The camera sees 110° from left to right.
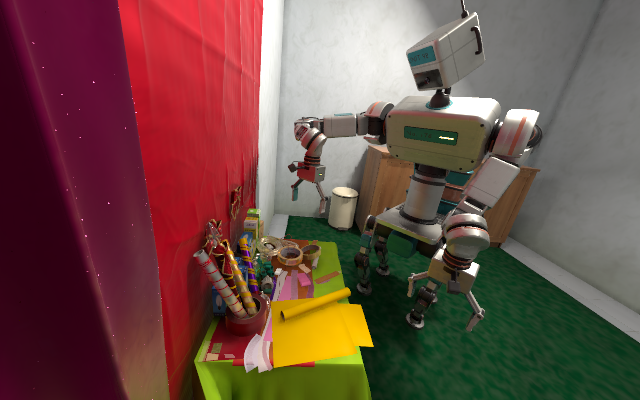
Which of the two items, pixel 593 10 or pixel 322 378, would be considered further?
pixel 593 10

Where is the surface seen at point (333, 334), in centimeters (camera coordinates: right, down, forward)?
(3.8, 37.5, 62.6)

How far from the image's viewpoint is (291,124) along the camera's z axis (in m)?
2.055

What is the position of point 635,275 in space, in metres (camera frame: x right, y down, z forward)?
(2.193, 0.525, 1.561)

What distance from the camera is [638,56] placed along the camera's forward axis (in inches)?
64.52

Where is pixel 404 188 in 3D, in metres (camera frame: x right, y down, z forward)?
(0.719, -0.098, 1.911)

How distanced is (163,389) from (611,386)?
1.812 meters

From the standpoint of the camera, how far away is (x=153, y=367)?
13.37 inches

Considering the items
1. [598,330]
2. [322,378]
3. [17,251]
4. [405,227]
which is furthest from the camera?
[598,330]

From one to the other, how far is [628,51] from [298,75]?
2.519 meters

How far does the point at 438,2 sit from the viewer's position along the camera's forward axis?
1.797 meters

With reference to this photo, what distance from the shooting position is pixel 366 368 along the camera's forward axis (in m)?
0.979

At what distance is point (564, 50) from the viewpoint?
197.6cm

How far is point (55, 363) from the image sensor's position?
17.3cm

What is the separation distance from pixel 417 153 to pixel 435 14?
1603mm

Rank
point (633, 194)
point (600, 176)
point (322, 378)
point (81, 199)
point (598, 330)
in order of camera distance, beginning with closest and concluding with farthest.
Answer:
1. point (81, 199)
2. point (322, 378)
3. point (598, 330)
4. point (633, 194)
5. point (600, 176)

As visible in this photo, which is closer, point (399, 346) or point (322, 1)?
point (399, 346)

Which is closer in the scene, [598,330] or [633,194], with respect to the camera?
[598,330]

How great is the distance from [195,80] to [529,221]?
306.2 centimetres

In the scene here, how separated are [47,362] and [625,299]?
283.6cm

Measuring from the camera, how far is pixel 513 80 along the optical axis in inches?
80.22

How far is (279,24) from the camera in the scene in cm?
160.3

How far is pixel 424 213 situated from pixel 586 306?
1524mm
